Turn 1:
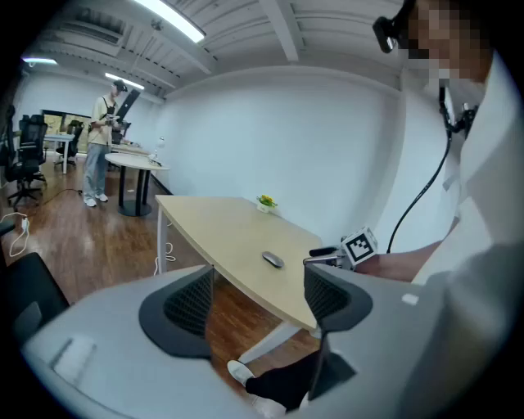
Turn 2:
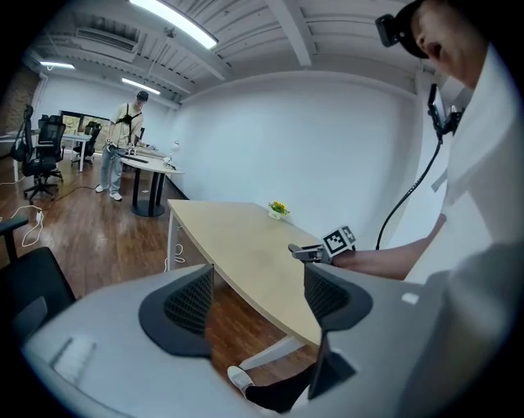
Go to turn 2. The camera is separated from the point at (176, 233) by 76.6 centimeters.
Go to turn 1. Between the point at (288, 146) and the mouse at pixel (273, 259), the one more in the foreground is the mouse at pixel (273, 259).
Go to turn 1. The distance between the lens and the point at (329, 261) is 28.4 centimeters.
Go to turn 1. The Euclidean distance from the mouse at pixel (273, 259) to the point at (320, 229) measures 84.3 centimeters.
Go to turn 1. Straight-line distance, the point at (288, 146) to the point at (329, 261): 127.5 centimeters.
